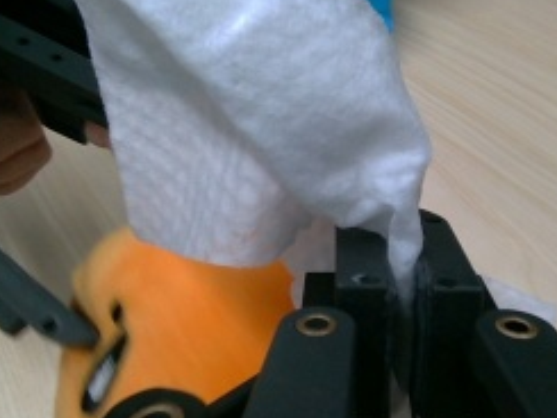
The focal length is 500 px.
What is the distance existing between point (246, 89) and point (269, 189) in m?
0.02

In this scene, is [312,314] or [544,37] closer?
[312,314]

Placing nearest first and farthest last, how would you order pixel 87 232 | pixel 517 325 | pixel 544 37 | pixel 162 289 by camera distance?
pixel 517 325 → pixel 162 289 → pixel 87 232 → pixel 544 37

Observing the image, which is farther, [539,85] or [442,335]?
[539,85]

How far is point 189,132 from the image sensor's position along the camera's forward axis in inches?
3.75

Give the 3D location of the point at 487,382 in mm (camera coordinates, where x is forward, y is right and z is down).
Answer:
(61, 27, 23)

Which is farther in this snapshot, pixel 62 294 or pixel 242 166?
pixel 62 294

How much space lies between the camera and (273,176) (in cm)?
9.0

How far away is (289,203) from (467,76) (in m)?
0.28

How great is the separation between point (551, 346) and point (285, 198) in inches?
2.07

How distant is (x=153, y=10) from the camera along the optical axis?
74 millimetres

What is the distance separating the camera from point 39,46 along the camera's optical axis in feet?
0.51

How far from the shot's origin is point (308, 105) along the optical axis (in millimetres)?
79

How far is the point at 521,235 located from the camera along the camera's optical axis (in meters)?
0.24

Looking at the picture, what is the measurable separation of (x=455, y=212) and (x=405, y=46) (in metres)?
0.16

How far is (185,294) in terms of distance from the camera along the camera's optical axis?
12.4cm

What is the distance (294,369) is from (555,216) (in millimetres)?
231

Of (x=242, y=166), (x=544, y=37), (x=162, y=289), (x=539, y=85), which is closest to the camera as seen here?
(x=242, y=166)

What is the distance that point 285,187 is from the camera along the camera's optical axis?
3.56 inches

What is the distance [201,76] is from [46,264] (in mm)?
216

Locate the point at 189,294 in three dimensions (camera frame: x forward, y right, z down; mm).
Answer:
(124, -21, 21)

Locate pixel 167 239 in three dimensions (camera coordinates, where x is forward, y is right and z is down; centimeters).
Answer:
(11.4, -2.4, 0.7)

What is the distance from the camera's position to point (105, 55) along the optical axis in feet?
0.30
